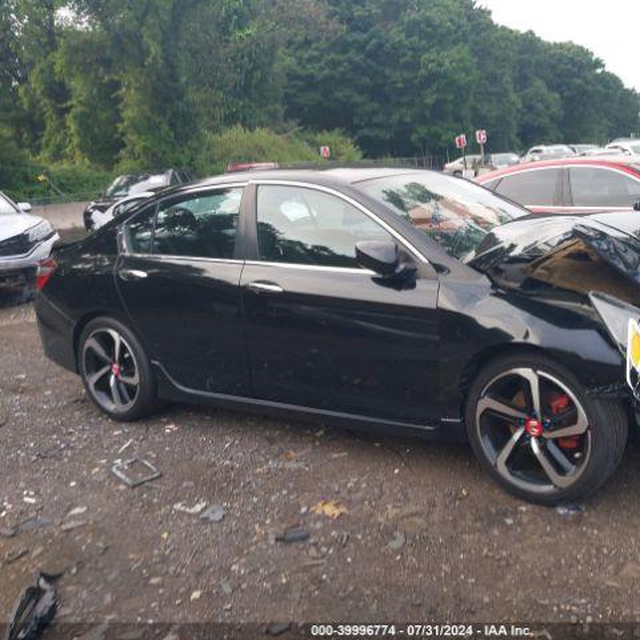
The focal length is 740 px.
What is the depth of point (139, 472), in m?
4.203
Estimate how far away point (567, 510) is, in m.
3.504
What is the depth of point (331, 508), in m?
3.681
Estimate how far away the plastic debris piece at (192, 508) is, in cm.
376.6
